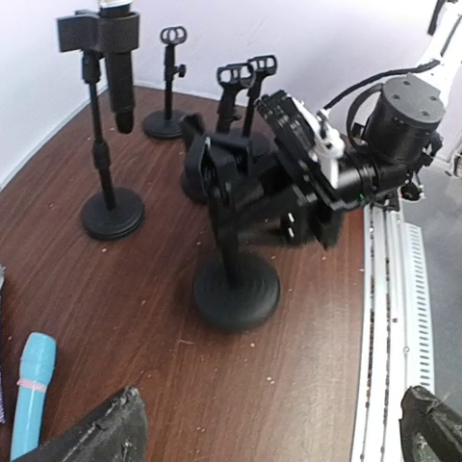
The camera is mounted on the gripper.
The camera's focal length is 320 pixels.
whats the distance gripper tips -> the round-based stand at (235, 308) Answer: I estimate 11.1 in.
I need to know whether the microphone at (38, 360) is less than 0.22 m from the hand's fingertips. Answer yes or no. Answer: no
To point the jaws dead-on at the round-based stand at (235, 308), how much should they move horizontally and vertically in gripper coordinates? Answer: It's 1.7 in to the left and 5.4 in down in the gripper's frame.
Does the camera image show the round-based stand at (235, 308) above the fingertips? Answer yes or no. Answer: Yes.
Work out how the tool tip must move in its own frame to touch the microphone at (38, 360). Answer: Measured from the fingertips in the gripper's own frame, the microphone at (38, 360) lies 11.1 in to the left, 6.7 in down and 6.0 in forward.
